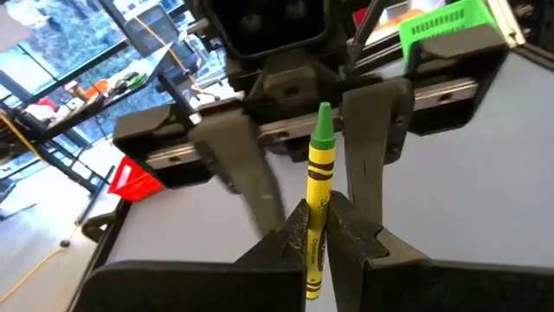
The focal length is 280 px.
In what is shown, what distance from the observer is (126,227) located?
534mm

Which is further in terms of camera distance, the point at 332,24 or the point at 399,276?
the point at 332,24

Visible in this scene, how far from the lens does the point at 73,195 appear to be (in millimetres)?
2953

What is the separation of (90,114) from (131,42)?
54.75 inches

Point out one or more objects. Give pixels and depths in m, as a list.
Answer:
- yellow-green crayon (319, 187): 0.091 m

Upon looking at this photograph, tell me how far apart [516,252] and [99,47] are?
354.4 cm

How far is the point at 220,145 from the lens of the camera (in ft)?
0.427

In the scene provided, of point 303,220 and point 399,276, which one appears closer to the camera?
point 399,276

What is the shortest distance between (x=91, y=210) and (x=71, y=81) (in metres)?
1.448

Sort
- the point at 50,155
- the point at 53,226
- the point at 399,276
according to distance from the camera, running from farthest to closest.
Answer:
the point at 53,226 → the point at 50,155 → the point at 399,276

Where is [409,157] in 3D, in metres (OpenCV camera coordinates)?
(0.167, -0.002, 0.358)

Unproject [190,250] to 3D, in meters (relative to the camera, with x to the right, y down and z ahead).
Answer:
(-0.132, 0.136, 0.416)

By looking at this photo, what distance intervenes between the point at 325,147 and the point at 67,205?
353.1 centimetres

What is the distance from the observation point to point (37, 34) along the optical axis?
269.2 centimetres

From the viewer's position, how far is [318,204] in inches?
3.60

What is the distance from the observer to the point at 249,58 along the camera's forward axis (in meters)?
0.135

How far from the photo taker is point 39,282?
82.21 inches

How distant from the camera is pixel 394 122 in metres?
0.122
